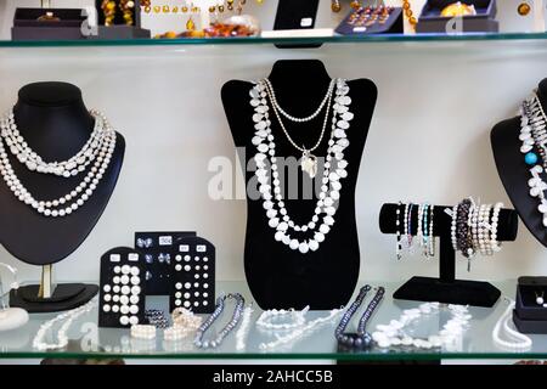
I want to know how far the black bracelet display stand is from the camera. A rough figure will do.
5 ft
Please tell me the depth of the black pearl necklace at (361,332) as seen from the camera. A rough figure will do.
5 ft
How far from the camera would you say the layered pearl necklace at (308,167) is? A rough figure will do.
5 ft
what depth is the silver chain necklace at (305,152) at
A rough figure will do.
5 ft
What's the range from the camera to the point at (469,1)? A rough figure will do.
5 ft
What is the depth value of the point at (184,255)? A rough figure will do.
5 ft
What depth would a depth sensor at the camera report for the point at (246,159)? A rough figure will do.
5 ft
